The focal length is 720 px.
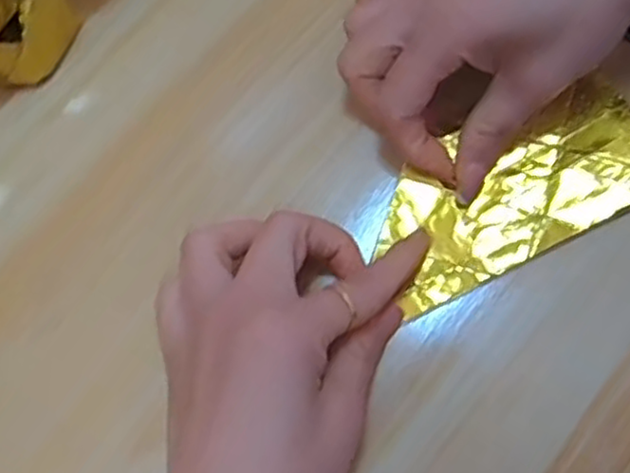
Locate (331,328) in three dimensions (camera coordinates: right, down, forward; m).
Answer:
(0.006, 0.030, 0.239)

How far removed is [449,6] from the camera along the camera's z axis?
0.244 metres

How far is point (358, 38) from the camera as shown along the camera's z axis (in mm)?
284

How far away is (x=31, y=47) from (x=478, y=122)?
0.185 metres

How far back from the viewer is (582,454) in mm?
256

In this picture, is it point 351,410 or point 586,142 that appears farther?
point 586,142

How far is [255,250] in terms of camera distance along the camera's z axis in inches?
10.32

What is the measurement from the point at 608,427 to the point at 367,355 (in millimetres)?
95

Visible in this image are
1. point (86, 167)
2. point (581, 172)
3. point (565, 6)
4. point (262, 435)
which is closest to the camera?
point (262, 435)

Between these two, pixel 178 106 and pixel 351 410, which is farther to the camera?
pixel 178 106

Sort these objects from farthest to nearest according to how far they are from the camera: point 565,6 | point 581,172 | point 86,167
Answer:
point 86,167, point 581,172, point 565,6

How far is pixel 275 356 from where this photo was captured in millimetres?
229

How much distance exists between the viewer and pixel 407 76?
0.856ft

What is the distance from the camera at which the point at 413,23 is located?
0.267 metres

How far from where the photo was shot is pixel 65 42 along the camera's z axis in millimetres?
322

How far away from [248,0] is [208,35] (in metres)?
0.026

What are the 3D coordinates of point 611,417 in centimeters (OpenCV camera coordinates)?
(11.1, 6.8, 26.0)

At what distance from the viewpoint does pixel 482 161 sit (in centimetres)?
28.0

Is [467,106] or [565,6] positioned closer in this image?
[565,6]

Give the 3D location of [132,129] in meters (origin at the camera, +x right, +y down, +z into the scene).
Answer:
(-0.088, -0.052, 0.363)

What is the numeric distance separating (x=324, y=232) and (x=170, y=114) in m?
0.133

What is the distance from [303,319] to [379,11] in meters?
0.128

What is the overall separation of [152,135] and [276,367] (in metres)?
0.175
